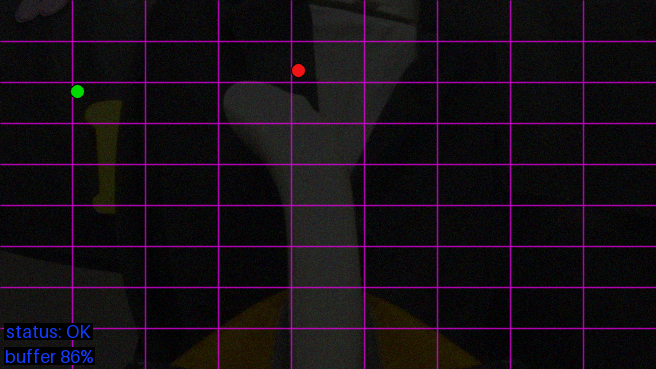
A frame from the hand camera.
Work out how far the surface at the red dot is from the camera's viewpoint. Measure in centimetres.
23.3
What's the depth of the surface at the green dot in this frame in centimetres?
49.6
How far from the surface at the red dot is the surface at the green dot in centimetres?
61.8
